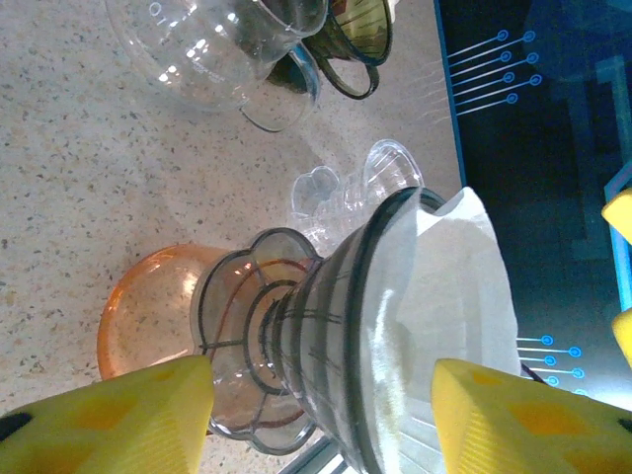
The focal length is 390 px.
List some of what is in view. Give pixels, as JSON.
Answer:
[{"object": "orange glass cup", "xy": [148, 296]}, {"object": "clear grey dripper", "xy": [336, 296]}]

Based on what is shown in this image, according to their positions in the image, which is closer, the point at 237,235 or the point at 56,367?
the point at 56,367

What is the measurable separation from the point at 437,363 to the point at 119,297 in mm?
178

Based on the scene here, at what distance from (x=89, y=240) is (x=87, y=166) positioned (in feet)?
0.129

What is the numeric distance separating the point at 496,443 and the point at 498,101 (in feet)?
2.408

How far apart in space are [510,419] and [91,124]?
0.749ft

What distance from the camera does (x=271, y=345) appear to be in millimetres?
150

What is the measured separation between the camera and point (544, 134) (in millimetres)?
638

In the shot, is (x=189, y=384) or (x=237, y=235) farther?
(x=237, y=235)

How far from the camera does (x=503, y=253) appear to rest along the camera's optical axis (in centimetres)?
69.4

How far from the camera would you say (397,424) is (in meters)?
0.093

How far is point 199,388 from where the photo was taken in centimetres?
8.4

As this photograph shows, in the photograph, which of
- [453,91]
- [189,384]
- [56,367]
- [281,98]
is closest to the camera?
[189,384]

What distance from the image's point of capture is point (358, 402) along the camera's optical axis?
0.086m

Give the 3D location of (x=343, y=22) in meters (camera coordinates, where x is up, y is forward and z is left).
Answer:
(0.185, 0.330, -0.024)

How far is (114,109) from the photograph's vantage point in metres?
0.216

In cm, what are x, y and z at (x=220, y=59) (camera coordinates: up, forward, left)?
(10.0, 21.7, 5.4)

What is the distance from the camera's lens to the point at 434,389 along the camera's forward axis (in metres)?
0.091
